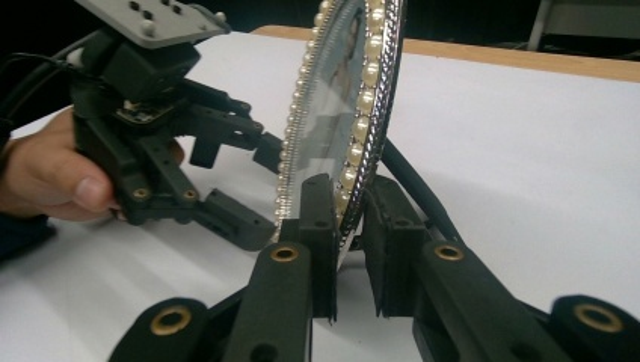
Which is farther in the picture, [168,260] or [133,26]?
[168,260]

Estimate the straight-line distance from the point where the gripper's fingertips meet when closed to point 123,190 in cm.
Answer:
12.2

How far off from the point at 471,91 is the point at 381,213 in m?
0.312

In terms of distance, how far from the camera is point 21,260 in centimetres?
24.6

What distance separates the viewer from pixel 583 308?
56 millimetres

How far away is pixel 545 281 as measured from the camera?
0.609 ft

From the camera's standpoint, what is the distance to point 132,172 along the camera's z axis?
16.4cm

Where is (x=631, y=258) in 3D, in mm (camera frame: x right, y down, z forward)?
(183, 45, 190)

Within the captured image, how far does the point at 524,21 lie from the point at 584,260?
1644 mm

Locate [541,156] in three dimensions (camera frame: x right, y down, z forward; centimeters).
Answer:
(17.8, -2.1, 26.0)

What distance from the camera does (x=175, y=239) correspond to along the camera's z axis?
0.244 metres

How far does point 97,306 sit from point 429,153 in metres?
0.268

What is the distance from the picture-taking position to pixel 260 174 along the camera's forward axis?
286 millimetres

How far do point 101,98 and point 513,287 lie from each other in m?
0.247

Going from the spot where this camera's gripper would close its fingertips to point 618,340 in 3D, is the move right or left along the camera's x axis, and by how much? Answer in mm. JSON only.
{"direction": "right", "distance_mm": 36}

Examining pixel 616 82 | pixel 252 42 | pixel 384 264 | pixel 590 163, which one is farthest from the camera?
pixel 252 42

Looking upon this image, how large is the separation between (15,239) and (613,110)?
499mm

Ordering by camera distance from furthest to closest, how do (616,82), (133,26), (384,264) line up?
(616,82), (133,26), (384,264)

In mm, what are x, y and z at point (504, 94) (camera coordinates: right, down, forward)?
(189, -89, 330)

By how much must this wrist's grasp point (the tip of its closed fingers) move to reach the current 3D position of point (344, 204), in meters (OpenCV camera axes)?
(-0.001, -0.002, -0.017)

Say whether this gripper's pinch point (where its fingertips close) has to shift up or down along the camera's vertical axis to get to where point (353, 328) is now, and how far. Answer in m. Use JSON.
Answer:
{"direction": "down", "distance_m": 0.072}

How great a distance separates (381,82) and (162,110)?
0.492 feet

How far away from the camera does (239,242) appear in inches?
7.03

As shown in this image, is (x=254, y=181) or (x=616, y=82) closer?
(x=254, y=181)

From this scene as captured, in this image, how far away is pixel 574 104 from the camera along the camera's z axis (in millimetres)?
305

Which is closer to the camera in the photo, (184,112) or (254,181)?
(184,112)

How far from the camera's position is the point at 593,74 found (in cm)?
35.9
